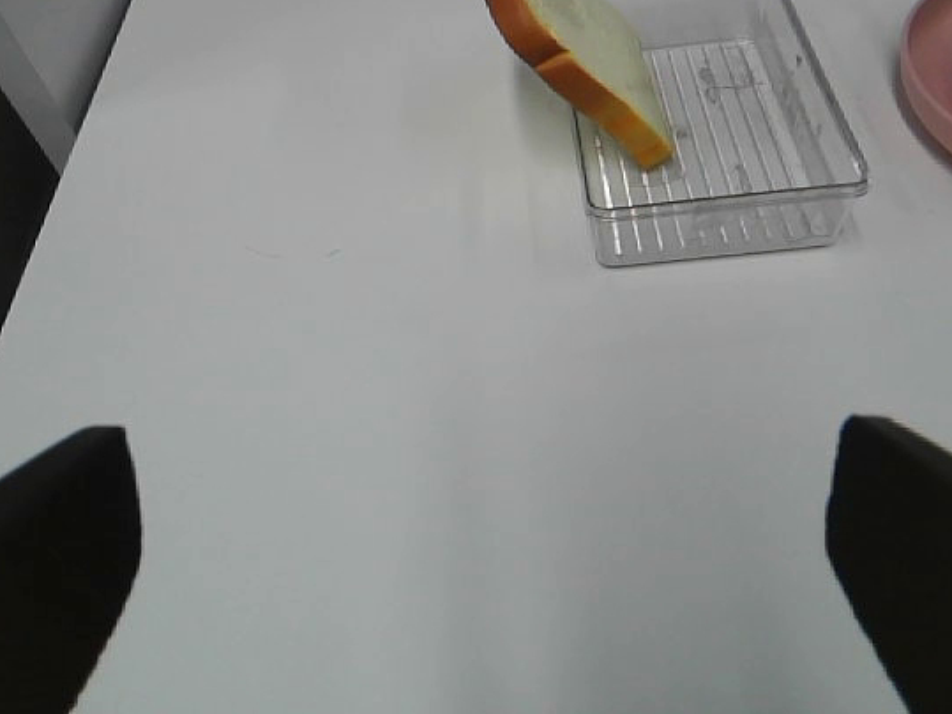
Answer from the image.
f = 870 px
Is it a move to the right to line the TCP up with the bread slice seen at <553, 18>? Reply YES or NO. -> YES
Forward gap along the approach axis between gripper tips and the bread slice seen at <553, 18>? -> 344 millimeters
